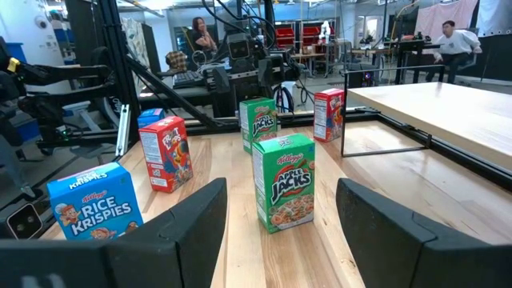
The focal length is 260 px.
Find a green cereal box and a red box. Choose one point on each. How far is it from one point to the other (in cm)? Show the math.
Green cereal box: pixel (283, 154), depth ≈ 31.7 cm
Red box: pixel (164, 142), depth ≈ 44.0 cm
Gap across the image ≈ 19.2 cm
Depth gap = 44.0 - 31.7 = 12.3 cm
Distance = √(gap across the image² + depth gap²) = √(19.2² + 12.3²) = 22.8 cm
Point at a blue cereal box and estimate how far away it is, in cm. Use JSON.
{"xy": [93, 200], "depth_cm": 26.5}
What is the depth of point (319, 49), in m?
4.157
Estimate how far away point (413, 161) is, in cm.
53.1
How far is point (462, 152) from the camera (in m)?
0.525
